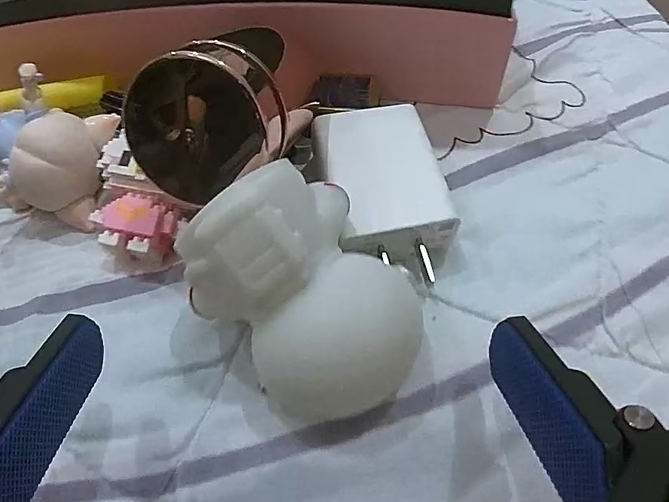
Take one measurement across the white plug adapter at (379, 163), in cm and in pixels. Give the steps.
Actual size ≈ 5.4 cm
Opposite edges: (363, 109), (408, 259)
Size in pixels = √((408 − 363)² + (259 − 109)²) = 157 px
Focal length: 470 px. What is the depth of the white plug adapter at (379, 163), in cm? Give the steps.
Depth = focal length × actual size ÷ size in pixels = 470 × 5.4 ÷ 157 = 16.2 cm
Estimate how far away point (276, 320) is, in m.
0.107
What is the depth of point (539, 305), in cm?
13.2
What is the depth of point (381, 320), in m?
0.104
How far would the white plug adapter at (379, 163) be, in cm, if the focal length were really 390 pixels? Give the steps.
Depth = focal length × actual size ÷ size in pixels = 390 × 5.4 ÷ 157 = 13.4 cm
